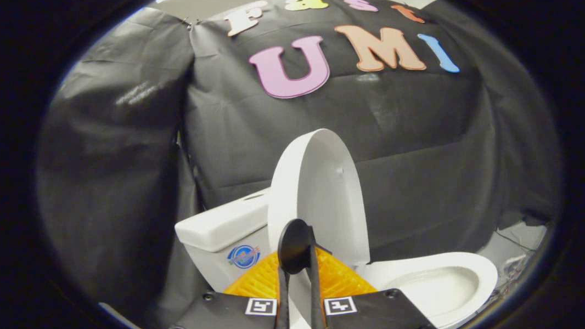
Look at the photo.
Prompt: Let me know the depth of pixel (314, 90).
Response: 59.2 cm

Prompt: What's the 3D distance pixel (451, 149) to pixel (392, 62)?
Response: 45.2 cm

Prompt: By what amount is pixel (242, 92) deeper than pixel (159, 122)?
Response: 16.0 cm

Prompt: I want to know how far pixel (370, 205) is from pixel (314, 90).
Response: 50.6 cm

